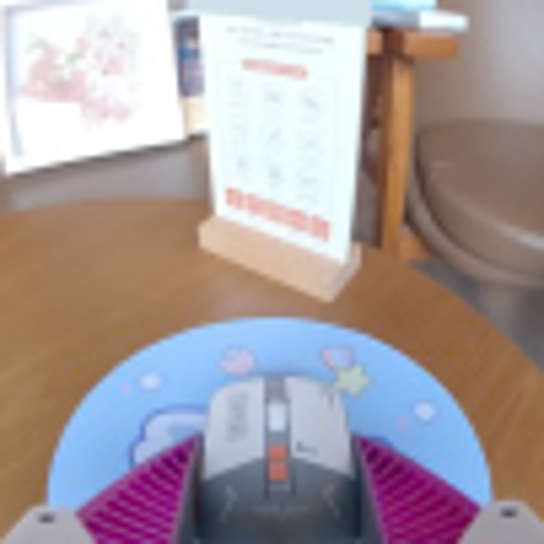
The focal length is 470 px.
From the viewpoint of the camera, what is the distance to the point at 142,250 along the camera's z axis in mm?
326

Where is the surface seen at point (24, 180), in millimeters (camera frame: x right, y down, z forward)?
(-361, -131, 611)

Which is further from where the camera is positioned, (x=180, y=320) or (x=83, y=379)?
(x=180, y=320)

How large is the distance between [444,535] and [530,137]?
2.793 ft

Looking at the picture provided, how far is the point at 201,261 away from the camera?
1.040 ft

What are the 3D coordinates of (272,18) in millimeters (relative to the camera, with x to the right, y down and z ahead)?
(0, -129, 216)

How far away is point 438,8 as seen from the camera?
0.74 metres

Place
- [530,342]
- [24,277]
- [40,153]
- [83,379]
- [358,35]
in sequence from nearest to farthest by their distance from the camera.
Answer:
[358,35] → [83,379] → [24,277] → [40,153] → [530,342]

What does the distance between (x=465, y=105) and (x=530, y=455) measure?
772 millimetres

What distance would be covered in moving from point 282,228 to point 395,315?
0.09 m

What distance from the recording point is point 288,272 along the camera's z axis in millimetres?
296

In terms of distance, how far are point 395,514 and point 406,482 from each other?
0.69 inches

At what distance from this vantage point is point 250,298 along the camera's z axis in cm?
28.7

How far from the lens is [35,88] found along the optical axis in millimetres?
603

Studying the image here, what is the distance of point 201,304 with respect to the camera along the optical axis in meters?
0.28

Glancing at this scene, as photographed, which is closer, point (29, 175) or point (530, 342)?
point (29, 175)

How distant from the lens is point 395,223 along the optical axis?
26.78 inches

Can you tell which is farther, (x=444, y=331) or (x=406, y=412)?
(x=444, y=331)

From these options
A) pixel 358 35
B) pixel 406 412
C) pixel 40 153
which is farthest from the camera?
pixel 40 153

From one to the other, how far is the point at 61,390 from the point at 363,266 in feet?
0.66

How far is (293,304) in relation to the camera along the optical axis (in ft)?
0.93

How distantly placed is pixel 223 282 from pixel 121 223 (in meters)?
0.11

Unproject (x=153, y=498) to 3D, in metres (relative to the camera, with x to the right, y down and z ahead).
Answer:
(-0.033, 0.062, 0.117)
